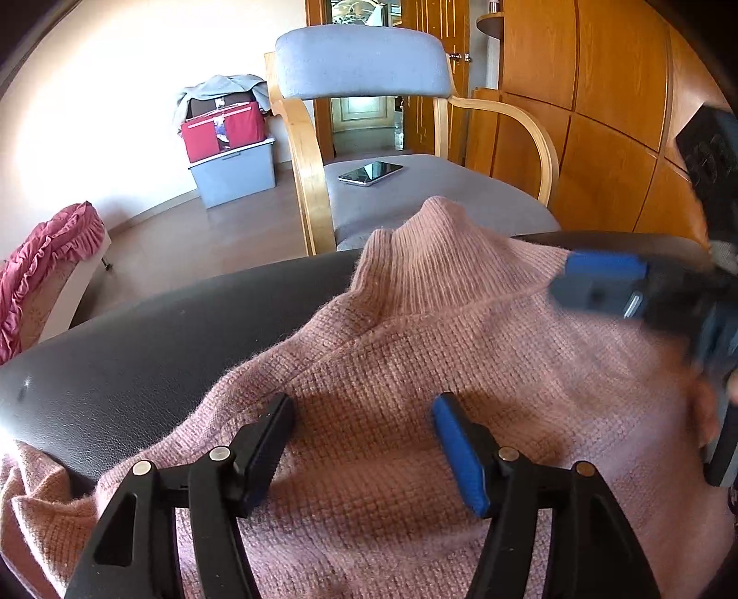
Find a can. Give the pixel, then the depth in meters.
Answer: This photo doesn't show any can.
At which pixel can you see a pink knitted sweater, and how far away, in meters?
Answer: [414, 350], 0.137 metres
